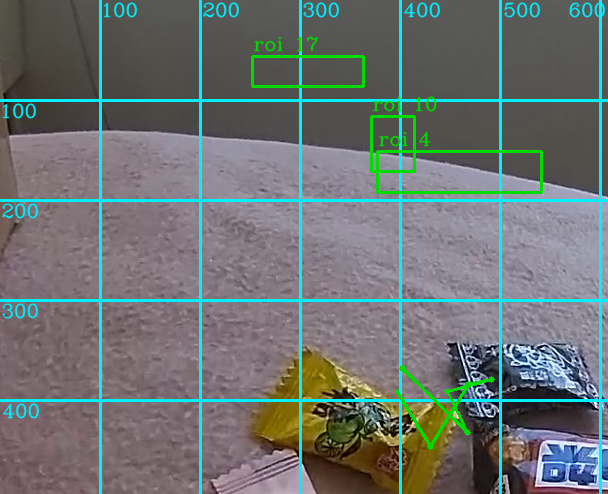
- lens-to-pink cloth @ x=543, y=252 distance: 223 mm.
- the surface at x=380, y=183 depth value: 241 mm.
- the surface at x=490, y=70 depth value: 636 mm.
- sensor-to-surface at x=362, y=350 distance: 168 mm.
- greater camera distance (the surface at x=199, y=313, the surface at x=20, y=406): The surface at x=199, y=313.
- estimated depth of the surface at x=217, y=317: 171 mm.
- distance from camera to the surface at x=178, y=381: 150 mm.
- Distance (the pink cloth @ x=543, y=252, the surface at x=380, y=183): 74 mm.
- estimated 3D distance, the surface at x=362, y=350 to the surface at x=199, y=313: 50 mm.
